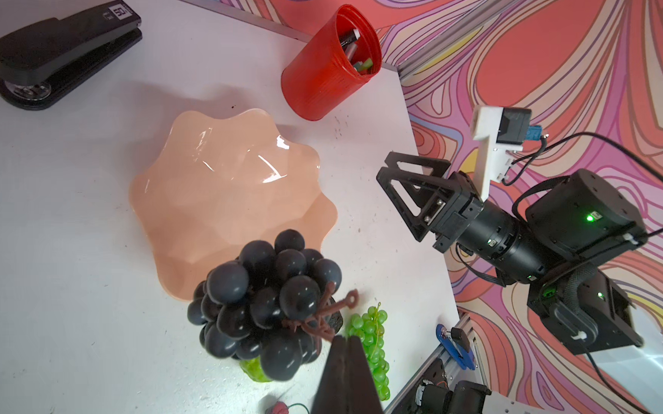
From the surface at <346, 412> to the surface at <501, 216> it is 27.4 cm.
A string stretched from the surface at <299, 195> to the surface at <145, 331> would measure 24.6 cm.
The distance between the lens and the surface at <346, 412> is 6.2 cm.
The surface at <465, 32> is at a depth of 64.8 cm.
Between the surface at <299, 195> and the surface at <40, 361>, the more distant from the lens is the surface at <299, 195>.
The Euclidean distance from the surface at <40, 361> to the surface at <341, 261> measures 37.2 cm.
